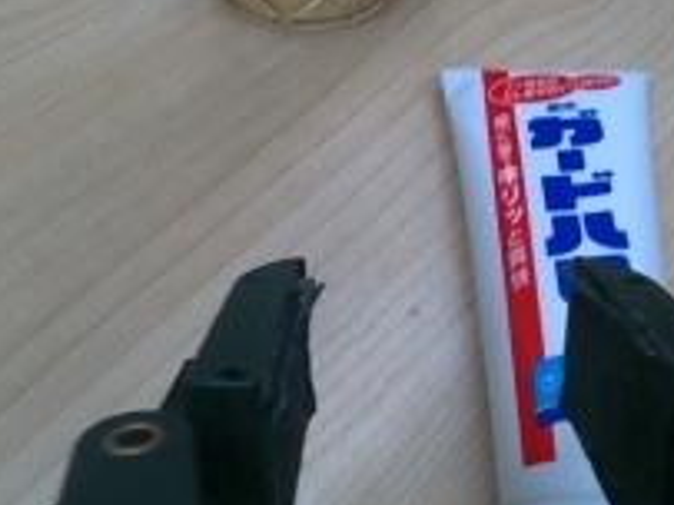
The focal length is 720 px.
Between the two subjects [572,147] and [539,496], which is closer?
[539,496]

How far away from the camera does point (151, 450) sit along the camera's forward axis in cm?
6.9

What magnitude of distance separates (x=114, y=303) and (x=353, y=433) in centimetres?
7.3

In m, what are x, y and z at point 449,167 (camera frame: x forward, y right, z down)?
(0.209, 0.033, -0.025)

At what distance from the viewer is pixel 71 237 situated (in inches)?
8.00

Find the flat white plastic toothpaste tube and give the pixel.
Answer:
(549,360)

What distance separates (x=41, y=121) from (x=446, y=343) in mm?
137

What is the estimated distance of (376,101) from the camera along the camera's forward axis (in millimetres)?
220

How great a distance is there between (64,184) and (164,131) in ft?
0.106

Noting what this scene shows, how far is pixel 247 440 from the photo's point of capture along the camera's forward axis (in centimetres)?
7.5

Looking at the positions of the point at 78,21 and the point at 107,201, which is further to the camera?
the point at 78,21

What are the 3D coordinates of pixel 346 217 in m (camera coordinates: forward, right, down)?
(0.203, 0.003, -0.010)

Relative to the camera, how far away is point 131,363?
18.7cm

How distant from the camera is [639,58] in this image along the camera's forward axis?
224 mm

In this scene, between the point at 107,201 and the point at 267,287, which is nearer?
the point at 267,287

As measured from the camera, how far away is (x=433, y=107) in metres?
0.218

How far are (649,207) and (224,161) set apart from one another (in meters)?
0.117

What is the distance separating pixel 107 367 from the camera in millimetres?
187
